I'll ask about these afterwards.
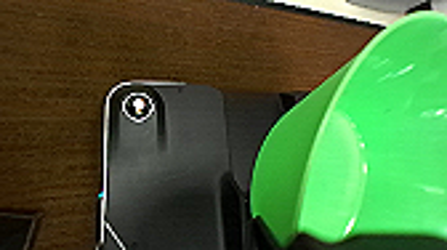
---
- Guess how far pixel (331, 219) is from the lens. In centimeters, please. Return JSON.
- {"estimate_cm": 16.9}
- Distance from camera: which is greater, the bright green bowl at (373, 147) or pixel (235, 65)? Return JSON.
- {"estimate": "pixel (235, 65)"}
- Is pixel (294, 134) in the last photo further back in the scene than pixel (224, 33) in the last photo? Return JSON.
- {"estimate": false}
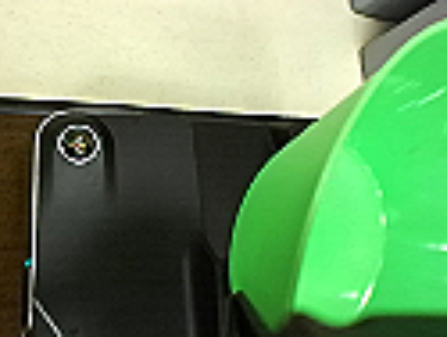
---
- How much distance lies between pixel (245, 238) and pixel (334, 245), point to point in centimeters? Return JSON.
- {"estimate_cm": 5.9}
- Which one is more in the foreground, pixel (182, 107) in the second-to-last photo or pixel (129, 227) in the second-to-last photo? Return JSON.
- {"estimate": "pixel (129, 227) in the second-to-last photo"}
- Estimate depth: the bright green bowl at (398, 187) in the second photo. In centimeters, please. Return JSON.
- {"estimate_cm": 18.5}
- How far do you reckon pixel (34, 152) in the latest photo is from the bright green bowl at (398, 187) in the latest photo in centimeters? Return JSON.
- {"estimate_cm": 40.0}
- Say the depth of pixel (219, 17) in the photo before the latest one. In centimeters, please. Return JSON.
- {"estimate_cm": 82.1}
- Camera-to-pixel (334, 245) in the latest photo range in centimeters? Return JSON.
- {"estimate_cm": 17.7}
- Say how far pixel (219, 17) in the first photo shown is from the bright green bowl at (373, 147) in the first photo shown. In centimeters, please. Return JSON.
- {"estimate_cm": 76.1}
